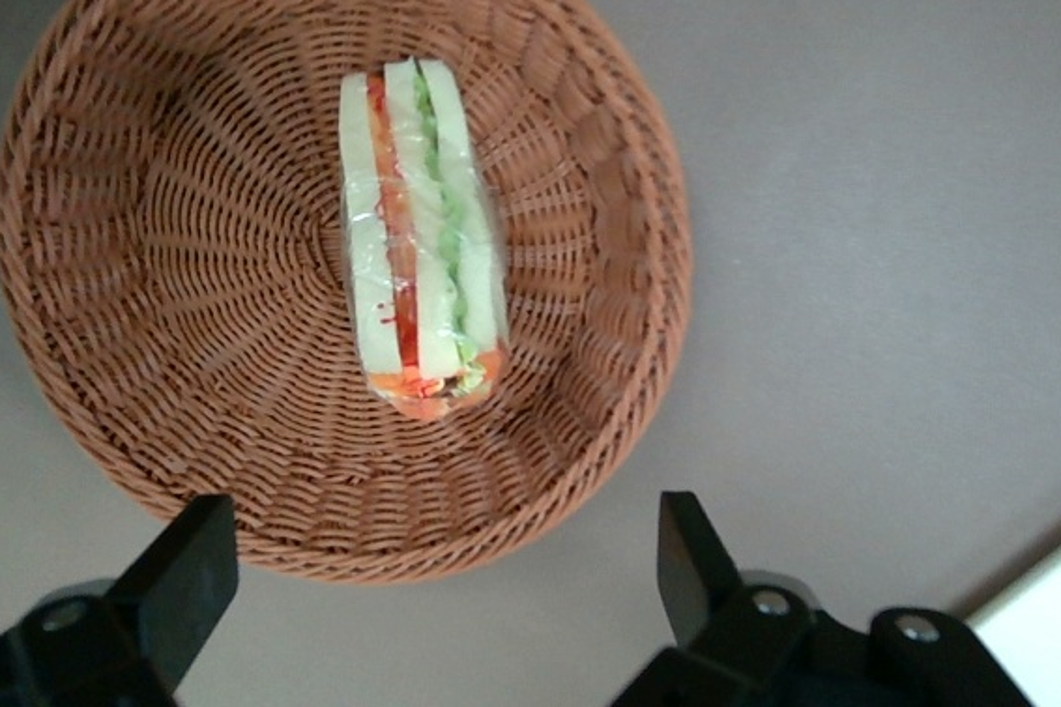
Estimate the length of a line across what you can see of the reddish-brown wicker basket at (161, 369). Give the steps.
Real size ~ 28.8 cm
Opposite edges: (24, 73), (663, 393)
Size in pixels = sqrt((663 - 24)**2 + (393 - 73)**2) = 715 px
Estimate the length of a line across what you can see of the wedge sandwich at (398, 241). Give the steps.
Real size ~ 5.1 cm
Opposite edges: (345, 248), (493, 231)
Size in pixels = sqrt((493 - 345)**2 + (248 - 231)**2) = 149 px
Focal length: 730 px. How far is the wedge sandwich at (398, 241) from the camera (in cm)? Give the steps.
Depth = focal length * real size / size in pixels = 730 * 5.1 / 149 = 25.0 cm
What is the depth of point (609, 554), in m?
0.383
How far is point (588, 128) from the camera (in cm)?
30.5
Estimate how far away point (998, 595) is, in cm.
37.8
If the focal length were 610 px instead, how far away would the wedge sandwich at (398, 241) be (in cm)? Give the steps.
Depth = focal length * real size / size in pixels = 610 * 5.1 / 149 = 20.9 cm
